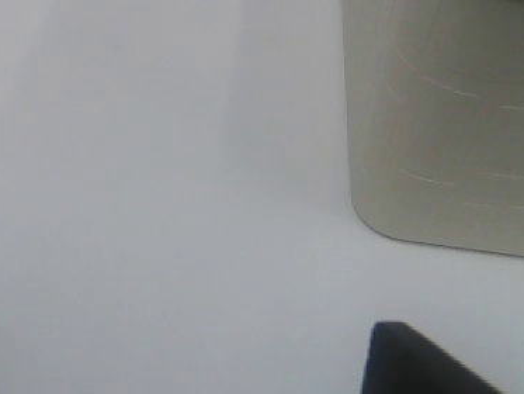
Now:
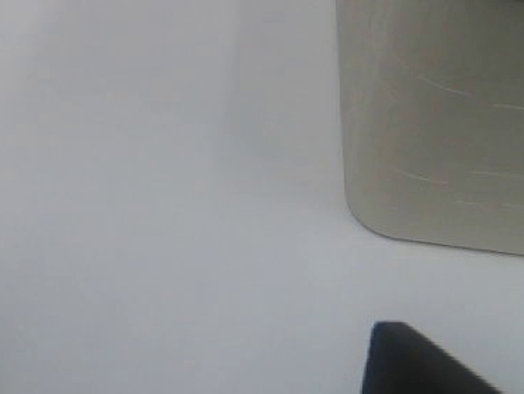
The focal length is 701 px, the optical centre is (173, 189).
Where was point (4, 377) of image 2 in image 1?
[7, 377]
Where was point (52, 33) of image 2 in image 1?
[57, 32]
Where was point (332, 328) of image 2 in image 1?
[335, 330]
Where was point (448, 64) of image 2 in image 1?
[455, 65]
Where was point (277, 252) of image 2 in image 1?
[281, 253]
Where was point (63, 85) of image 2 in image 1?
[68, 84]
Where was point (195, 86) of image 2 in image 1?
[200, 86]
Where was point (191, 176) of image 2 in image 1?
[195, 176]
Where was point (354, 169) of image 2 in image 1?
[359, 170]
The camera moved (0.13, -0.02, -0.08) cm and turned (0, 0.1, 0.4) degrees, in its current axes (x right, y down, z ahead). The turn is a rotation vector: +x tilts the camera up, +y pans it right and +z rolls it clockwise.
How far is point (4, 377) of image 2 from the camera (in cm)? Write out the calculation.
Same point in image 1: (7, 377)
Lens distortion: small
Without the rotation = (7, 377) rotated by (0, -0.1, -0.4) degrees = (7, 378)
Shift in x = 7 - 4 = 3 px, too small to triangulate
Depth by eye: about 37.3 cm
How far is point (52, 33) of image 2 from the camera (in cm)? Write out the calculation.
Same point in image 1: (57, 32)
Lens distortion: small
Without the rotation = (57, 32) rotated by (0, -0.1, -0.4) degrees = (55, 33)
Shift in x = 55 - 52 = 3 px, too small to triangulate
Depth by eye: about 56.8 cm
